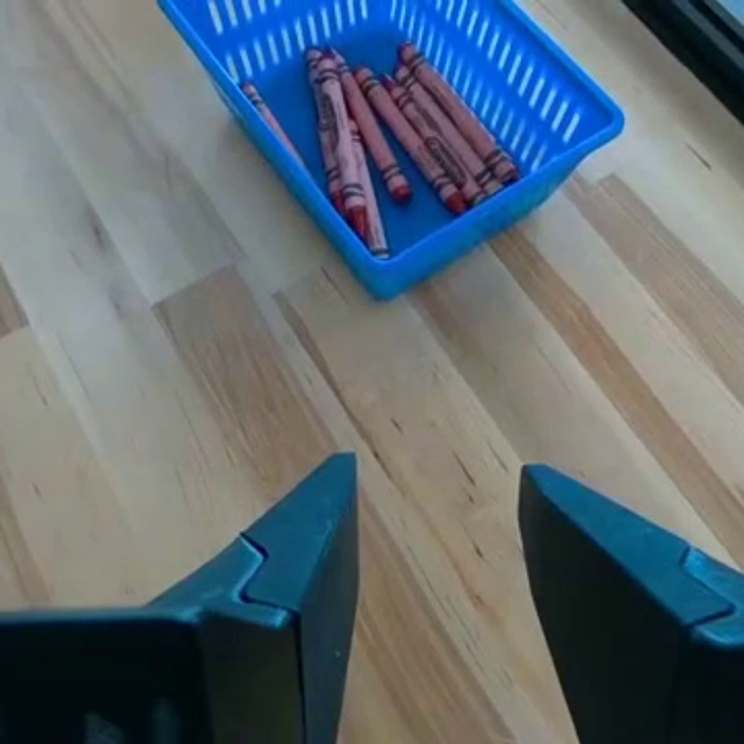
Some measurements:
Which lateral direction should the end effector move to get clear of the blue basket at (x=552, y=116)?
A) left B) right
Answer:
A
In the camera's frame, what displacement brings the blue basket at (x=552, y=116) to where the crayon at (x=432, y=81) is? Give left/right, up/down and forward/back.
A) 4.6 centimetres left; 2.8 centimetres up; 3.3 centimetres forward B) 4.6 centimetres right; 2.8 centimetres down; 3.3 centimetres forward C) 4.6 centimetres right; 2.8 centimetres up; 3.3 centimetres forward D) 4.6 centimetres left; 2.8 centimetres down; 3.3 centimetres forward
Answer:
A
